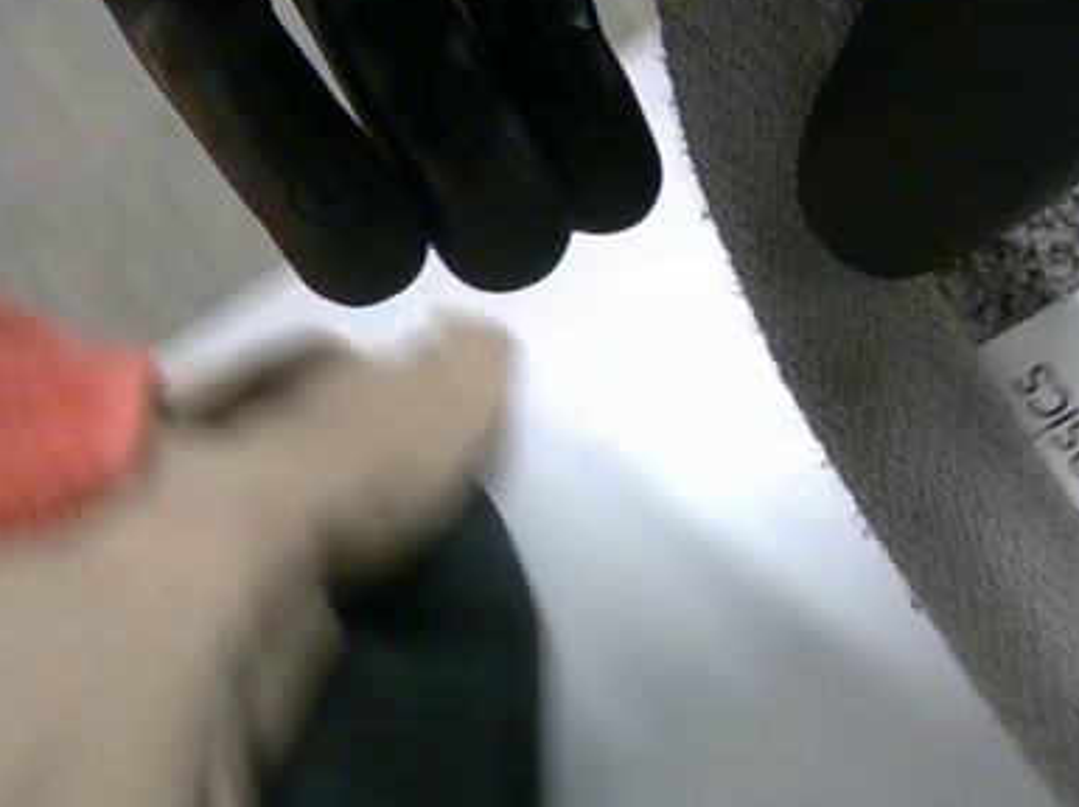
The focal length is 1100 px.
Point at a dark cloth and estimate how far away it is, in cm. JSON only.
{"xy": [404, 797], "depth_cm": 19.1}
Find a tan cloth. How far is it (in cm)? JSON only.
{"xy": [12, 769], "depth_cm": 17.3}
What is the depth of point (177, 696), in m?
0.182
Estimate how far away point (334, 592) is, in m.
0.234
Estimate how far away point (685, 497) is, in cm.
27.3
